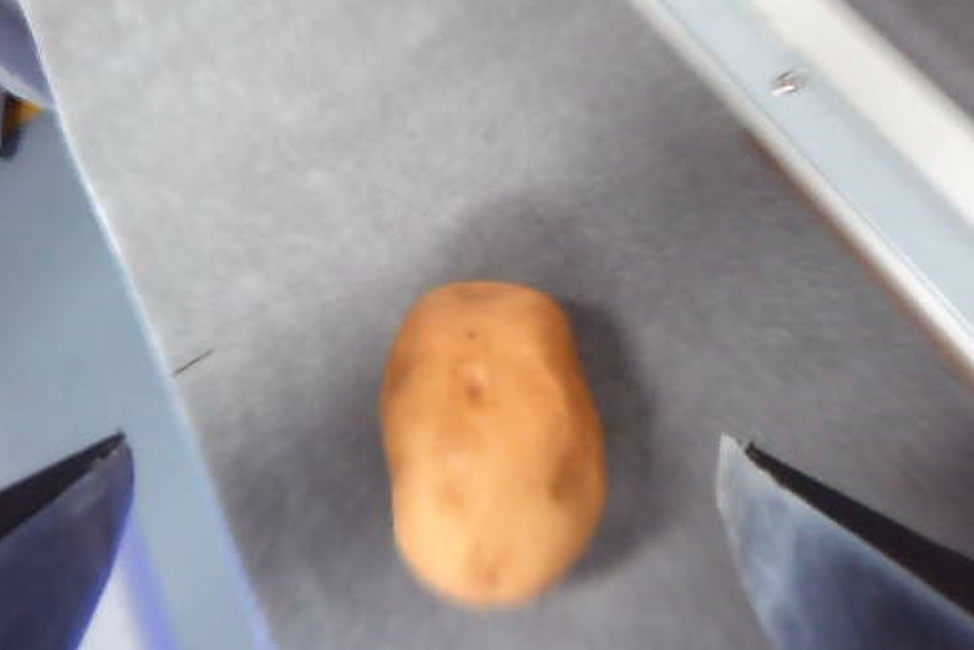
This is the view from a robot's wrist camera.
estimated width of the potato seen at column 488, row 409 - 0.06m
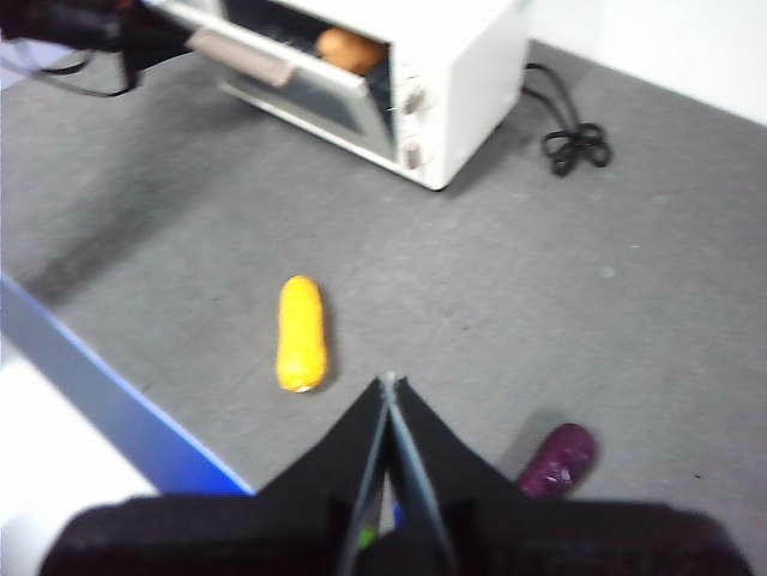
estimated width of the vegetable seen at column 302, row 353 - 0.04m
